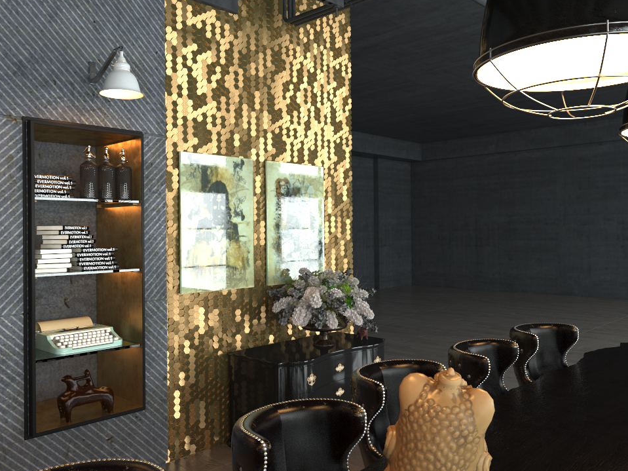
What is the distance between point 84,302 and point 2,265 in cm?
100

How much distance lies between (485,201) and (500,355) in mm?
13839

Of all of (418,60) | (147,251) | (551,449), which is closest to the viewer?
(551,449)

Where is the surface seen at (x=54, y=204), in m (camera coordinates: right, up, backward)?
(-1.71, 0.21, -3.84)

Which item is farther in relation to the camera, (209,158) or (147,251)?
(209,158)

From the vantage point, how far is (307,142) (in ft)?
17.7

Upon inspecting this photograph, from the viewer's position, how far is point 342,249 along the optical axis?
573cm

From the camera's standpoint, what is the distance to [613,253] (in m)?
14.0

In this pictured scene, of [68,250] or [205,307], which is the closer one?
[68,250]

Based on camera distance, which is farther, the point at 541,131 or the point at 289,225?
the point at 541,131

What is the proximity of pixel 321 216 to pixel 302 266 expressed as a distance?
53 centimetres

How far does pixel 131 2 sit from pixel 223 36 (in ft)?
3.24

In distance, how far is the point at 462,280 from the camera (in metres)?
16.8

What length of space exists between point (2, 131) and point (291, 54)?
273 cm

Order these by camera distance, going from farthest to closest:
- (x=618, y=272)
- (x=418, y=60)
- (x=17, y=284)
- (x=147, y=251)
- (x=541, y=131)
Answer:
(x=541, y=131) → (x=618, y=272) → (x=418, y=60) → (x=147, y=251) → (x=17, y=284)

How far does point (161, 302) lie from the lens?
13.1 ft

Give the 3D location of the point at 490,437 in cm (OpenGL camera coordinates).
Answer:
(66, -75, -215)

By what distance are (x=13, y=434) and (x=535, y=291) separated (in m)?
14.2

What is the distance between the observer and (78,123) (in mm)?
3564

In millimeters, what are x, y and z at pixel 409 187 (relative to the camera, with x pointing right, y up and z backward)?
(2976, 1509, -18022)

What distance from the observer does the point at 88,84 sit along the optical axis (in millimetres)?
3615

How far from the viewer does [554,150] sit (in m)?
14.9

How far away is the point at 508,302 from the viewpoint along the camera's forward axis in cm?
1343
